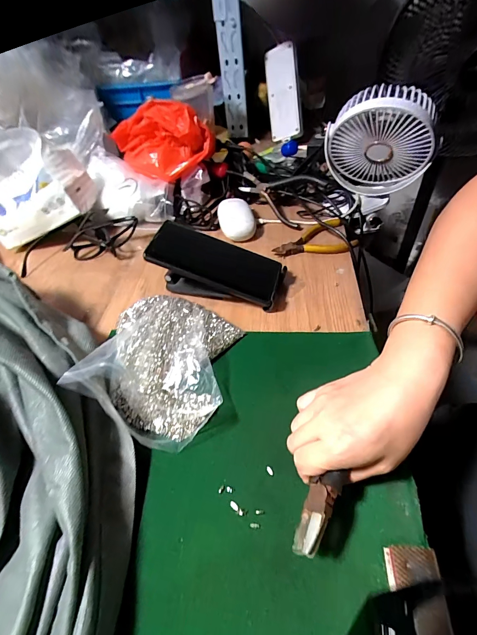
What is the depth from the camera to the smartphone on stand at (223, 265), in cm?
41.0
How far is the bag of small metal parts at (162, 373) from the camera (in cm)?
34.1
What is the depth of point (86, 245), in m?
0.49
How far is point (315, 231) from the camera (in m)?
0.47
